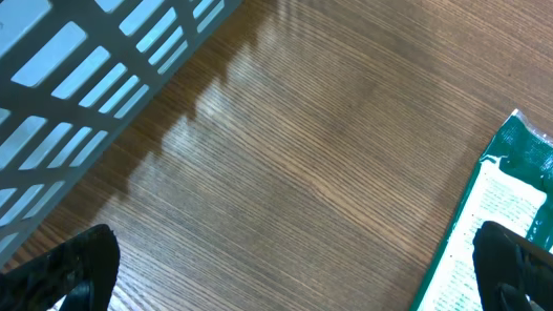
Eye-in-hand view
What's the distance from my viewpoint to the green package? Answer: about 0.256 meters
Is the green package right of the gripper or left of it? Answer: right
